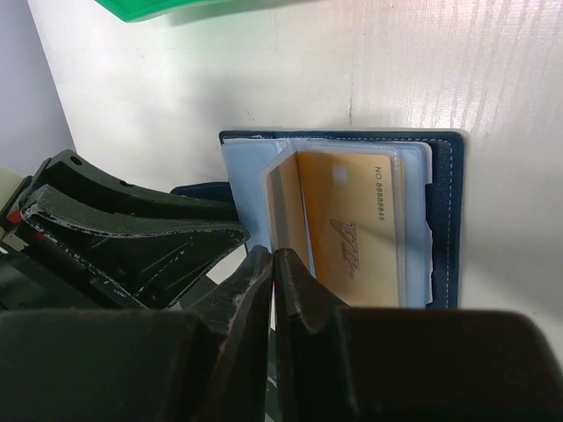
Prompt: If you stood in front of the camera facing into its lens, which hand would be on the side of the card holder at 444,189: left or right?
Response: Left

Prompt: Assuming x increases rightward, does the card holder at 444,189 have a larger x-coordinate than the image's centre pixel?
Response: Yes

